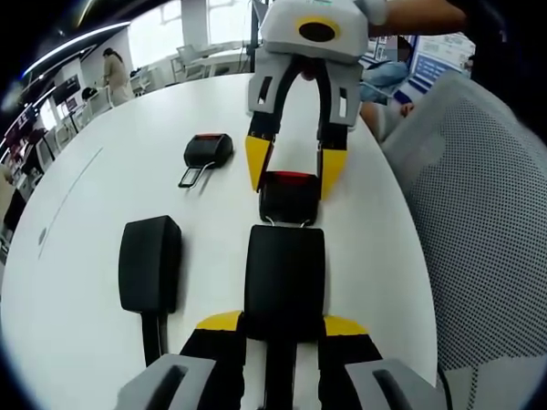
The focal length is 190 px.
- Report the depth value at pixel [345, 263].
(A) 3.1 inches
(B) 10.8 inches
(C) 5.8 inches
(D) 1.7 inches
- (C) 5.8 inches
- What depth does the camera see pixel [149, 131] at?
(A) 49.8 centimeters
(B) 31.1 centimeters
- (B) 31.1 centimeters
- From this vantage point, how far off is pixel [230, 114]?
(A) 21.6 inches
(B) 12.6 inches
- (B) 12.6 inches
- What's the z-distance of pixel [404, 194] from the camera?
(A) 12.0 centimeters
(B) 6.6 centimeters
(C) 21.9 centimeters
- (C) 21.9 centimeters
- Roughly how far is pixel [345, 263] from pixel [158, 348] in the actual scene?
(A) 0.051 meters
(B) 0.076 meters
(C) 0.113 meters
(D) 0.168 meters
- (D) 0.168 meters
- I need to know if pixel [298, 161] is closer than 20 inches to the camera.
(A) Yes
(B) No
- (A) Yes
